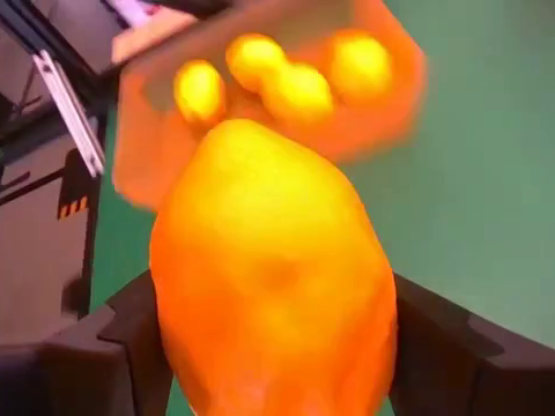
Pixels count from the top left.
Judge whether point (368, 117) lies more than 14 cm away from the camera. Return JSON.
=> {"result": true}
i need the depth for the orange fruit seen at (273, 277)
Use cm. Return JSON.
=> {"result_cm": 7.0}
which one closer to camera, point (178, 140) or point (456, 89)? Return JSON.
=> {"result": "point (456, 89)"}
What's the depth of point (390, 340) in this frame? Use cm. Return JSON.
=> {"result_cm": 8.2}
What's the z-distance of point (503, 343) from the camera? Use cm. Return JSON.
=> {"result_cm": 6.6}
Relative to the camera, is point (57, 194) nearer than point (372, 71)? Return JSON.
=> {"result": false}
